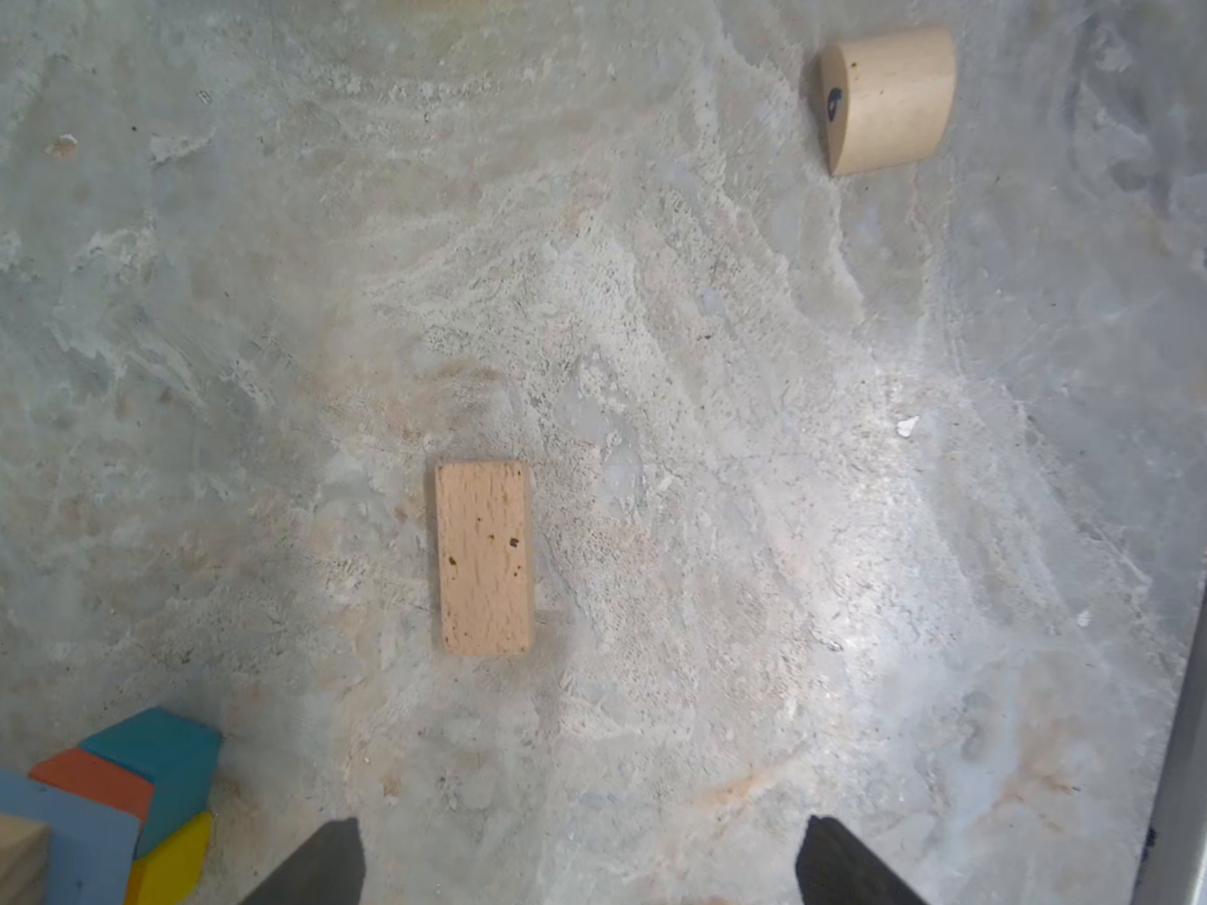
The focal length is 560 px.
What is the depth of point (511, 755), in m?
0.202
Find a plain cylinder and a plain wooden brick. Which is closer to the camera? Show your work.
Plain cylinder: at (886, 101), depth: about 16.3 cm
Plain wooden brick: at (485, 558), depth: about 18.3 cm
Compare the depths: 16.3 < 18.3
Closer: plain cylinder
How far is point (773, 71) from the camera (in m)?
0.179
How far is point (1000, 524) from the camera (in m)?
0.184
